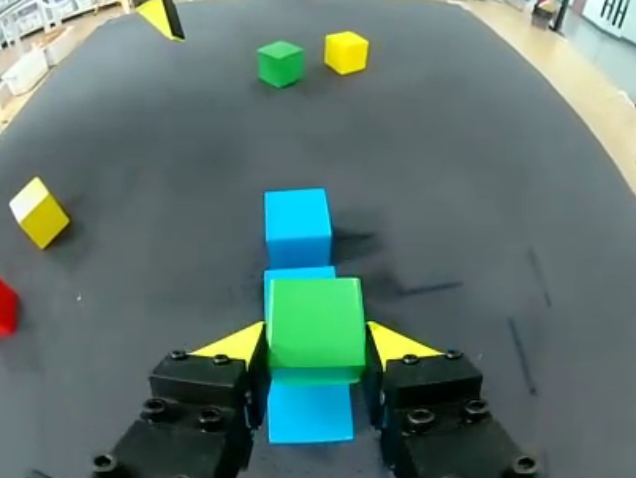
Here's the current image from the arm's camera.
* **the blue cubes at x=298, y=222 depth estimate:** 15.5 cm
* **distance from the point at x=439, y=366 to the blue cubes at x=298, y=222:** 9.8 cm
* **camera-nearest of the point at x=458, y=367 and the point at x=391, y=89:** The point at x=458, y=367
